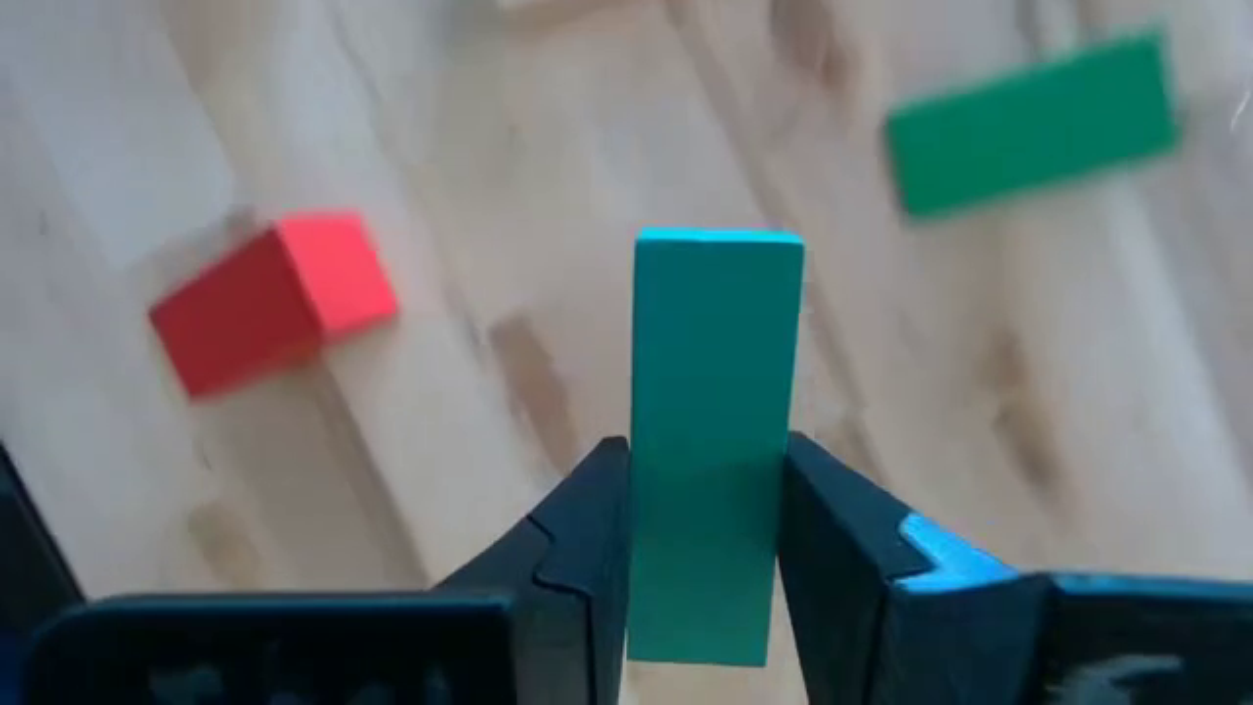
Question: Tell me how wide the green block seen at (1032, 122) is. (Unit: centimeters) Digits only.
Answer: 2.8

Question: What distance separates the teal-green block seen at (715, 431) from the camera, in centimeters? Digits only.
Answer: 9.7

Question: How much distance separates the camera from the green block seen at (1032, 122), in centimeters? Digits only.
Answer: 15.5

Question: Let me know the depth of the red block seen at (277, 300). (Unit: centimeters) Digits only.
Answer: 15.5

